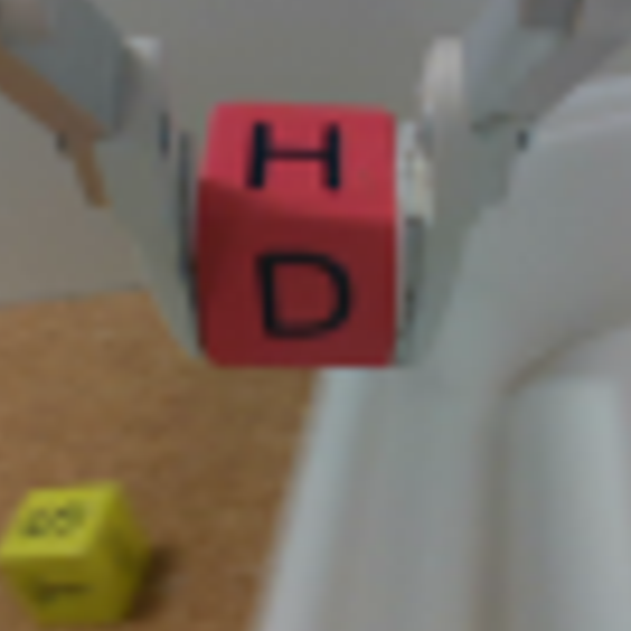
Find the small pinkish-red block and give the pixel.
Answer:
(306, 230)

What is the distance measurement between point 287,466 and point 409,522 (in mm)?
124

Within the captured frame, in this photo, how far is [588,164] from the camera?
1.210ft

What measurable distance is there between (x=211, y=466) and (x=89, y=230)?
190mm

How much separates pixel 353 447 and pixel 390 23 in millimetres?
286

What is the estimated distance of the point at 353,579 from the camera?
0.747 feet

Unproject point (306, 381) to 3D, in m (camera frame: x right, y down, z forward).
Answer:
(-0.004, 0.029, 0.432)

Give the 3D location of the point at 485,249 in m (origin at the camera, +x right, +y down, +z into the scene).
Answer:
(0.063, -0.025, 0.368)

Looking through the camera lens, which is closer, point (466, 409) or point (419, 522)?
point (419, 522)

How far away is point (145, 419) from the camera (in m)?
0.438

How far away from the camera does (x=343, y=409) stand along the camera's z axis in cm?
26.0

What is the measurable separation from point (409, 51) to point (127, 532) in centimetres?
26.3

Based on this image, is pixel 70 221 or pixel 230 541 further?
pixel 70 221

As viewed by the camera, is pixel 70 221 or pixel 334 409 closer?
pixel 334 409

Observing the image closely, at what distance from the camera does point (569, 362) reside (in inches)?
15.66

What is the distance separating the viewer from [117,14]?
0.483m

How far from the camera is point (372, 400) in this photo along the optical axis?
27.1 centimetres

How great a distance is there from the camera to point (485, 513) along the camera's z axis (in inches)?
13.18
